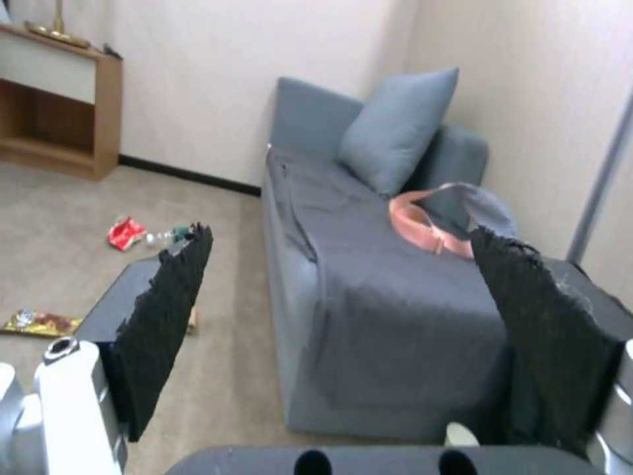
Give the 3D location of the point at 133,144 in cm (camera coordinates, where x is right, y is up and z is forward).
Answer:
(-106.2, 41.4, 184.5)

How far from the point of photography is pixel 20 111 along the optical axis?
5.073ft

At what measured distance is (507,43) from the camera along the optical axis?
1.229 m

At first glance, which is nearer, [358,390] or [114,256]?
[358,390]

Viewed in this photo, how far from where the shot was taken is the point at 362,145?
153.1 centimetres

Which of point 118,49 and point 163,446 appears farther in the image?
point 118,49

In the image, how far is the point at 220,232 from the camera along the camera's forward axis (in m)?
1.485

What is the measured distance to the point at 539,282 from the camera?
9.5 cm

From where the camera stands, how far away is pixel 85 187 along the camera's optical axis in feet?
4.808

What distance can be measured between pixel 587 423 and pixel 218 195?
193.7 cm

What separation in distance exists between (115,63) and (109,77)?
8.4cm

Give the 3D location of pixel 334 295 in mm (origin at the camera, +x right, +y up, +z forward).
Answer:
(32, -78, 591)

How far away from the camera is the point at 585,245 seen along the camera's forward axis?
85.8 centimetres

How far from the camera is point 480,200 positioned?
1044 millimetres

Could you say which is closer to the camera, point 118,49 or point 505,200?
point 505,200

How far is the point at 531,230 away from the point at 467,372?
53.7 cm

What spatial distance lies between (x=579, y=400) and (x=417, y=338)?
59.4 cm
